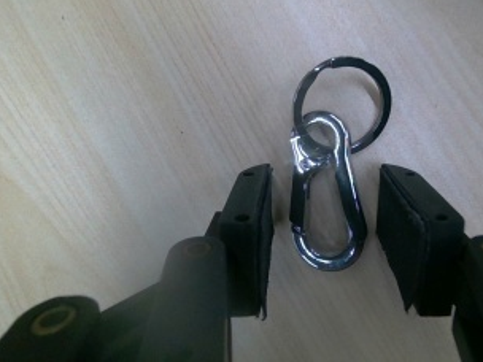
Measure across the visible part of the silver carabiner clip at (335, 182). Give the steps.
Actual size ≈ 6.8 cm
Edges: (328, 270), (346, 57)
Size in the image = sqrt((346 - 328)^2 + (270 - 57)^2) = 214 px
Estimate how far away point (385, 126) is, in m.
0.109
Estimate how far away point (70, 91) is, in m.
0.114
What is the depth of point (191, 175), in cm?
11.4
